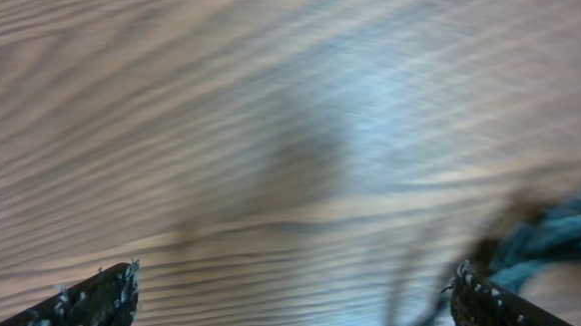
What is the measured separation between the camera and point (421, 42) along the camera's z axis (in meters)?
0.162

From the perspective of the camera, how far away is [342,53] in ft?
0.545

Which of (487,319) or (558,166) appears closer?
(487,319)

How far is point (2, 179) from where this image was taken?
185mm

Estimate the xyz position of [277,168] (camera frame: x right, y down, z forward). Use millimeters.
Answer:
(-7, 3, 171)

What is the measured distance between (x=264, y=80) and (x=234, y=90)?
1.7 cm

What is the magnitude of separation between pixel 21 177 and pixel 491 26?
0.264 m

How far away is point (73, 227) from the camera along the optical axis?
0.597 feet

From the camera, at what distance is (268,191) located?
0.171 meters

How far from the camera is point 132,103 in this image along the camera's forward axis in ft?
0.580

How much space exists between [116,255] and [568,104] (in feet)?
0.818

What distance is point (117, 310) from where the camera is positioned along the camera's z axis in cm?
8.6

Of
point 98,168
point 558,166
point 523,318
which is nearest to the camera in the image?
point 523,318

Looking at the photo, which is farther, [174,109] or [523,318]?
[174,109]

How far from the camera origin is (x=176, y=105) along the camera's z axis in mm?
175

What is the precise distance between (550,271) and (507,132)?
0.075 meters

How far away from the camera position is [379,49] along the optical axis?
164 millimetres

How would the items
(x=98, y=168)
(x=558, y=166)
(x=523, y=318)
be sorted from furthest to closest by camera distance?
1. (x=98, y=168)
2. (x=558, y=166)
3. (x=523, y=318)

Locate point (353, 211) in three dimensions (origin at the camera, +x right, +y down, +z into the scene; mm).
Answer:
(33, 25, 168)

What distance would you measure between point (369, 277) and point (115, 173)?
0.148m

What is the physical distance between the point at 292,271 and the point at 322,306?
2.5 cm

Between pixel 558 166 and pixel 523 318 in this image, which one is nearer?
pixel 523 318

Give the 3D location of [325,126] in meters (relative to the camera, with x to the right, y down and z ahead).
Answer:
(0.018, -0.019, 0.168)
